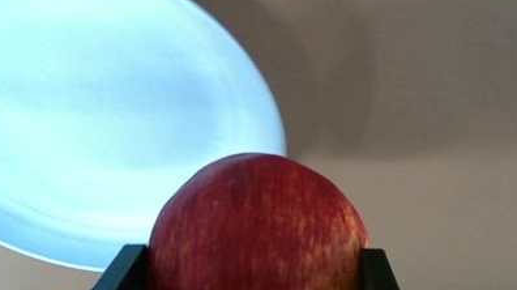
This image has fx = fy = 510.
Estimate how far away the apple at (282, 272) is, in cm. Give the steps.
Real span ≈ 6.1 cm
Edge pixels: (147, 266), (360, 277)
Apparent span = √((360 - 147)² + (277 - 266)²) = 213 px
Distance from the camera = focal length · real span / apparent span = 510 · 6.1 / 213 = 14.6 cm
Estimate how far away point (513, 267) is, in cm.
32.2
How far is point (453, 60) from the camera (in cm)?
23.5
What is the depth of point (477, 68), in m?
0.237
